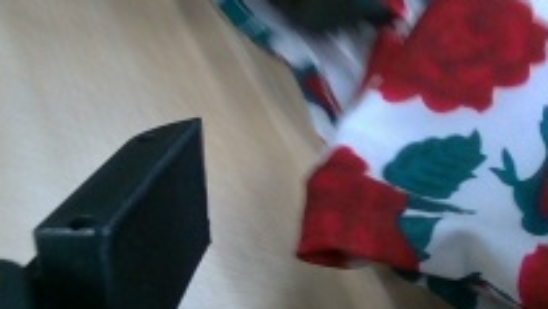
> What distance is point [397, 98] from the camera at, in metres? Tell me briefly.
The depth of point [397, 98] is 0.118m.
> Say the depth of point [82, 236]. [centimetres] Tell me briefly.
The camera sees point [82, 236] at a depth of 6.7cm.
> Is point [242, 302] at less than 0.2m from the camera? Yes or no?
Yes.
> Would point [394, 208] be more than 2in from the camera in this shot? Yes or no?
Yes.
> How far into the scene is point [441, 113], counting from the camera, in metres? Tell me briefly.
Point [441, 113] sits 0.116m from the camera.
